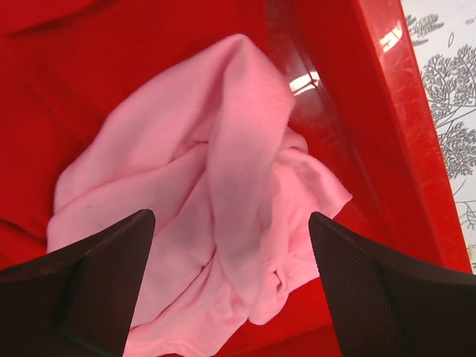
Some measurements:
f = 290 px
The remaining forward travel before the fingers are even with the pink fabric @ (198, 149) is 4.0 cm.
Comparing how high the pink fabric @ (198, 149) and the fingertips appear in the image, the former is higher.
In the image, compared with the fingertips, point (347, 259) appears lower.
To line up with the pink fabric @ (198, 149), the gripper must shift left.
